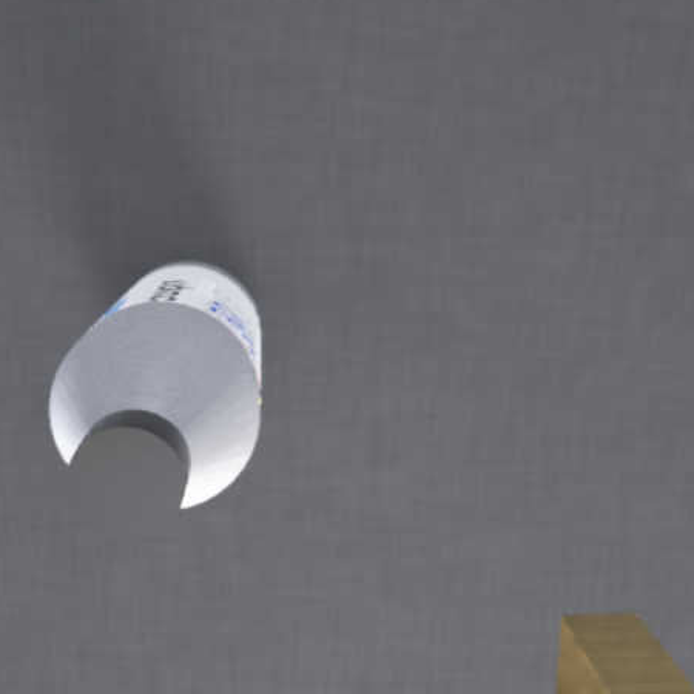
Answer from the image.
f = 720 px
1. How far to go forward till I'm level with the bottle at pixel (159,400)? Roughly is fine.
0.09 metres ahead.
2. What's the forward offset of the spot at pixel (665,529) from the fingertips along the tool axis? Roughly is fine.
0.24 metres forward.
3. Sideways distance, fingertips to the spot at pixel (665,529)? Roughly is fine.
0.21 metres to the right to line up with the spot at pixel (665,529).
